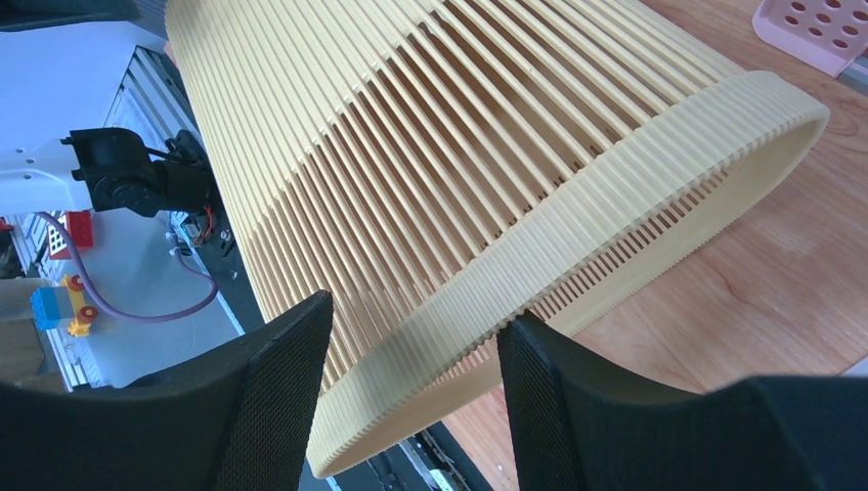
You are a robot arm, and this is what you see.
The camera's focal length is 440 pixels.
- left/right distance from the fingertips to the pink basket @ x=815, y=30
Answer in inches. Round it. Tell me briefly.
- Something like 9in right.
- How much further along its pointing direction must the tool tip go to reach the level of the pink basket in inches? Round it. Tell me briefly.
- Approximately 7in.
